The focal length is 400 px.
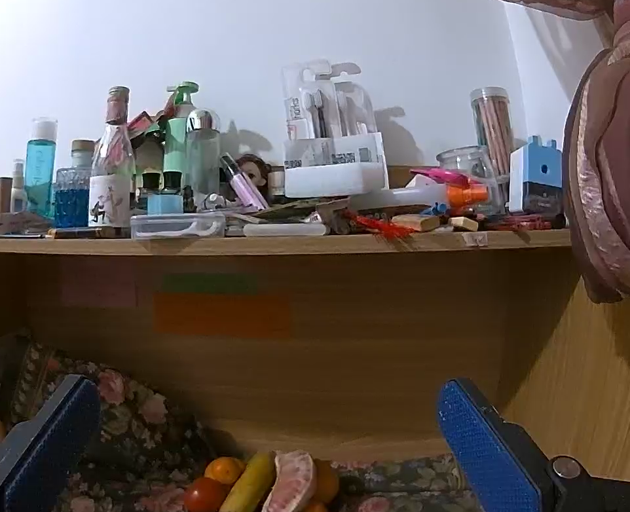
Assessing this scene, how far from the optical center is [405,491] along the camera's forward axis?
0.47m

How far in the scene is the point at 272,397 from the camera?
22.25 inches

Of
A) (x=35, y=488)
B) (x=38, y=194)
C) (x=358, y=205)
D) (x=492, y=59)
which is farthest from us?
(x=492, y=59)

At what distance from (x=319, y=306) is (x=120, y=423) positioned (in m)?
0.32

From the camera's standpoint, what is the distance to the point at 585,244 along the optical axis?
0.20 m

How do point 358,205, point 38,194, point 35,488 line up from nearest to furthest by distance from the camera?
point 35,488 → point 358,205 → point 38,194

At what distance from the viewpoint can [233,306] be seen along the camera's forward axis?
0.56 m

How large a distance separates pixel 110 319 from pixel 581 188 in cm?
62.3

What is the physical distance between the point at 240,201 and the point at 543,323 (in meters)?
0.38

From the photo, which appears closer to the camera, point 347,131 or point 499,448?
point 499,448

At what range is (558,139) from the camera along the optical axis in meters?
0.45

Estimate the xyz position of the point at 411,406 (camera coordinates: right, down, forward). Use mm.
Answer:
(146, 217, 554)

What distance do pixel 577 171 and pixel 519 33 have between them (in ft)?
1.53

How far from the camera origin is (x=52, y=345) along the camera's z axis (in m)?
0.58

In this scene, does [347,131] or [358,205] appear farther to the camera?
[347,131]

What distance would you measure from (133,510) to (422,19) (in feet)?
2.63

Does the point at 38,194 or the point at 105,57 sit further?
the point at 105,57

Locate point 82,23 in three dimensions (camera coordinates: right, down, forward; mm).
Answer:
(-406, -431, 558)

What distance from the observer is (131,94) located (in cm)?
56.2

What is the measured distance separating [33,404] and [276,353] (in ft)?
1.18

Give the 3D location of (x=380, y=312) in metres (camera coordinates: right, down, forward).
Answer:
(0.091, 0.077, 0.551)

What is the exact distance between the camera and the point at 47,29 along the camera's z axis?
560mm

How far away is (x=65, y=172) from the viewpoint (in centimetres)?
39.2
